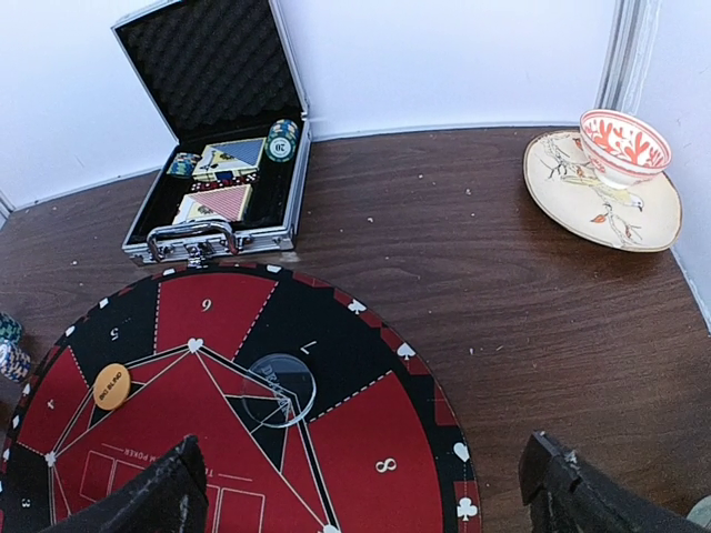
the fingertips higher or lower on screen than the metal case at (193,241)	lower
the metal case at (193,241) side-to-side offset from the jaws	17.5 cm left
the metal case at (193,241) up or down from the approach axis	down
